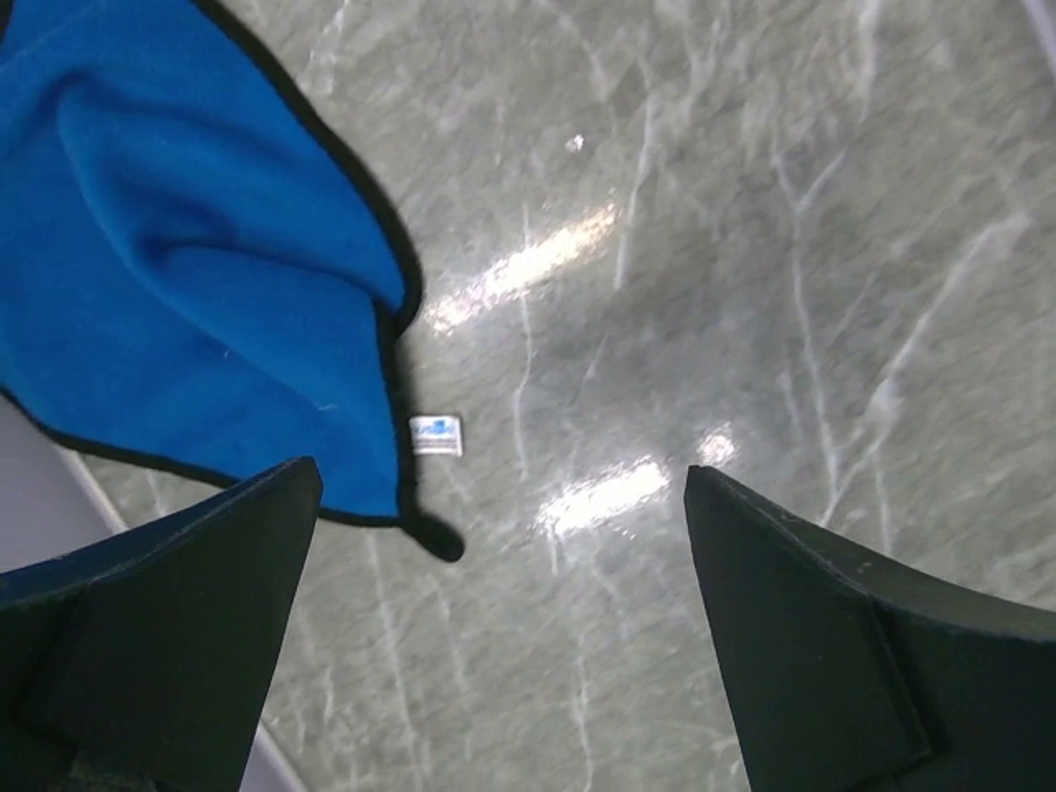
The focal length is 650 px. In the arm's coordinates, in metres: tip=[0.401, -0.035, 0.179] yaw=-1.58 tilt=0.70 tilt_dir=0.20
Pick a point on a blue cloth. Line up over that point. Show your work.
Blue cloth: at (207, 289)
Spot straight below the gripper: (577, 368)
Offset right in the picture ~ -0.164 m
Offset up in the picture ~ 0.036 m
Picture right, in the arm's axes = (cos(yaw), sin(yaw)) = (cos(-1.58), sin(-1.58)) = (-0.009, -1.000)
Picture up, in the arm's axes = (-sin(yaw), cos(yaw)) = (1.000, -0.009)
Move = offset right * picture right + offset up * picture up = -0.164 * (-0.009, -1.000) + 0.036 * (1.000, -0.009) = (0.037, 0.164) m
Goal = tip + move = (0.401, -0.035) + (0.037, 0.164) = (0.438, 0.129) m
Distance to move = sqrt(0.037**2 + 0.164**2) = 0.168 m
Lined up before the move (within 0.02 m)? 0.168 >= 0.02, so no
